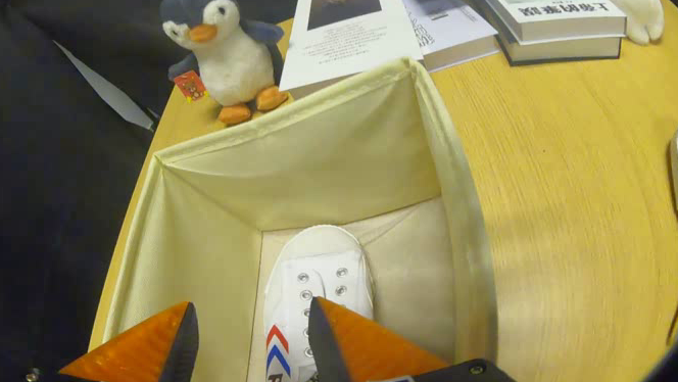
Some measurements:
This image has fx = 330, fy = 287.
Input: Is pixel (382, 362) further away from the camera than pixel (12, 293)?
Output: no
Input: If you measured straight from pixel (368, 188) to pixel (274, 114) with a ruler, what would you get in centimetres?
Output: Around 11.1 centimeters.
Input: depth of pixel (5, 281)
Use centimetres.
Output: 44.7 centimeters or so.
Input: Pixel (368, 188) is how far from the camera in centimetres?
Output: Maybe 27.5 centimeters.
Input: distance camera pixel (356, 183)
Use centimetres.
Output: Pixel (356, 183) sits about 26.6 centimeters away.
Input: Looking at this photo, is pixel (278, 229) or pixel (274, 114) farther from where the picture was taken?
Output: Pixel (278, 229) is the more distant one.
